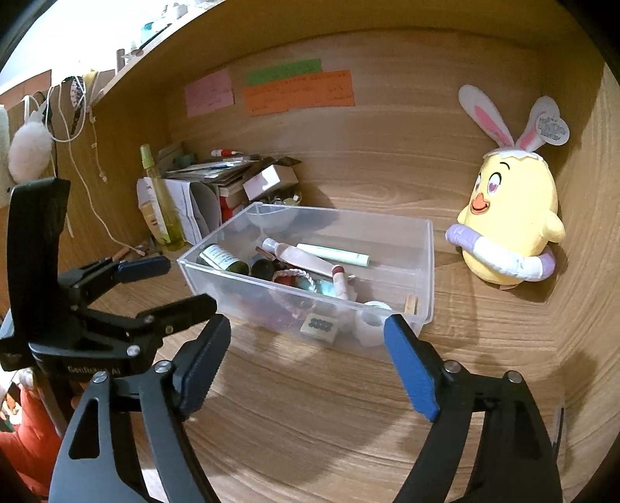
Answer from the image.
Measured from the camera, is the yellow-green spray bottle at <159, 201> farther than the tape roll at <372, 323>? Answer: Yes.
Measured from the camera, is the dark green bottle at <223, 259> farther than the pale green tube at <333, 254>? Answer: No.
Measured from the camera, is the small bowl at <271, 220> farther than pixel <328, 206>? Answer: No.
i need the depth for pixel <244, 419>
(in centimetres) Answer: Approximately 16.7 cm.
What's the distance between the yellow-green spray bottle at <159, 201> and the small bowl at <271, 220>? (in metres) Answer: About 0.224 m.
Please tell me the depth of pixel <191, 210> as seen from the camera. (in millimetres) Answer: Around 364 mm.
